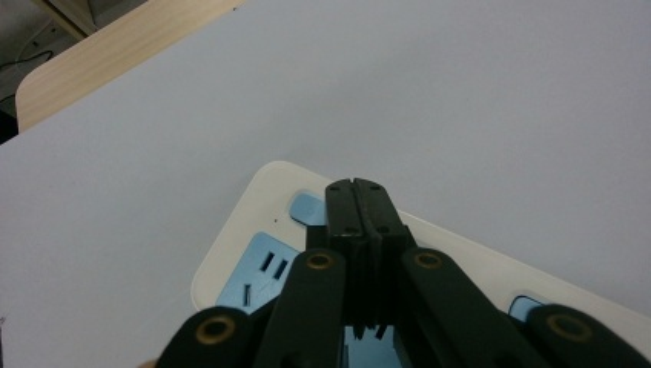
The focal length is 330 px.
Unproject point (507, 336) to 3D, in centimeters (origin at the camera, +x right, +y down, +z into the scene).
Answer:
(2.8, 2.3, 5.1)

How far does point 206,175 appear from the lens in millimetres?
187

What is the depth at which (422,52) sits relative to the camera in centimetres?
18.6

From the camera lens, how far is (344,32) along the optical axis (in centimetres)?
20.4

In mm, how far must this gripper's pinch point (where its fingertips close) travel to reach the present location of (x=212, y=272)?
64

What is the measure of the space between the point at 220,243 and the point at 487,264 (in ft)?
0.331

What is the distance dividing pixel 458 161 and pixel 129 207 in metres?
0.180

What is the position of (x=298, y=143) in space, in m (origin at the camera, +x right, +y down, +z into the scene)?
(-0.015, -0.022, 0.181)

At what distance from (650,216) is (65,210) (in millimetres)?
295

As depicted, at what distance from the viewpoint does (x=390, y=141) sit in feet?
0.557

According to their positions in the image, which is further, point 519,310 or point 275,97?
point 275,97

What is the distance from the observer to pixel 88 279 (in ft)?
0.584

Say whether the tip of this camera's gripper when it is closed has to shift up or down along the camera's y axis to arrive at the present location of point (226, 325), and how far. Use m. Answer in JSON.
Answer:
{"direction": "down", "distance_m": 0.017}

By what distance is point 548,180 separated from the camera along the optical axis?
5.78 inches

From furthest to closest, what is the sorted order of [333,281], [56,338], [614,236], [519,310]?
[56,338]
[614,236]
[519,310]
[333,281]

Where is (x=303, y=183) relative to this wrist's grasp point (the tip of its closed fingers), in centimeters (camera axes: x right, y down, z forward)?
(-1.9, -0.8, 2.5)

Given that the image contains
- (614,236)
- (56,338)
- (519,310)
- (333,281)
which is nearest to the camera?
(333,281)

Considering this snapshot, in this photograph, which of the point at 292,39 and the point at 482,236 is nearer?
the point at 482,236

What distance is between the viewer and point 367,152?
17.1 cm

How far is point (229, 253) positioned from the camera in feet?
0.439

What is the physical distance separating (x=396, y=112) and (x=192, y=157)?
11.8 cm

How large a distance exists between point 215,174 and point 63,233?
99 millimetres

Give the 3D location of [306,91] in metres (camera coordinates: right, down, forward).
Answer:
(-0.011, -0.054, 0.193)

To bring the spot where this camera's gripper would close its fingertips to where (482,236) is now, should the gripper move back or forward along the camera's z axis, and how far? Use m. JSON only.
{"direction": "forward", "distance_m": 0.030}

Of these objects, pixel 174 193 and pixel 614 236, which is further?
pixel 174 193

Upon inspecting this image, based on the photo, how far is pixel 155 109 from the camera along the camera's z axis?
214 mm

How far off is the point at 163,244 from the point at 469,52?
0.635 feet
